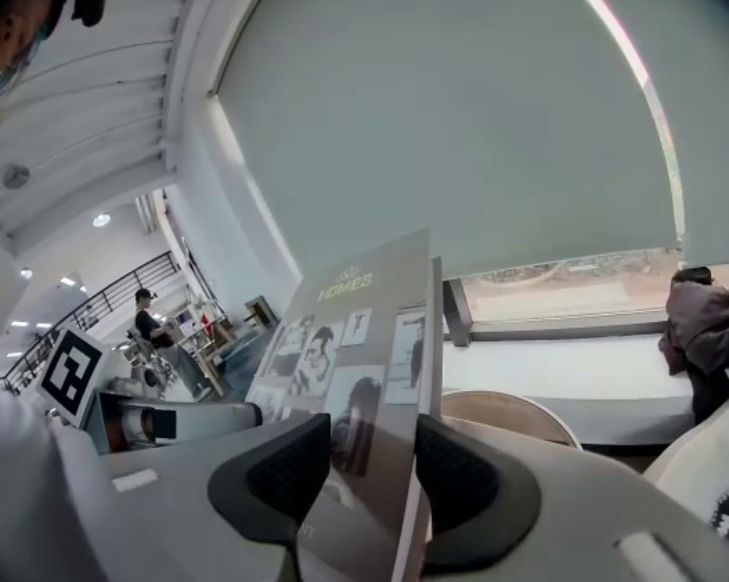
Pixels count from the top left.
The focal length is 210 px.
Let me know whether the book at (364, 339) is farther from the camera than 0.27 m. True or false?
false
Compute the depth of the point at (444, 181) in camera coordinates. [meters]
approximately 0.61 m
Is the point at (282, 285) or is the point at (285, 145) the farther one from the camera?
the point at (282, 285)
Measure how far the book at (364, 339) and the point at (392, 373) are from each other. [meters]
approximately 0.03 m
I need the actual distance from the point at (444, 181) to the point at (285, 145), not the on-screen one. [meters]
approximately 0.82 m
From the camera's point of view, is the point at (392, 373) or the point at (213, 184) farther away?
the point at (213, 184)
Who's farther from the camera here, the point at (303, 335) or the point at (520, 184)?
the point at (520, 184)
Give me the direct distance from the point at (520, 184) to the point at (282, 285). [meters]
approximately 1.32 m
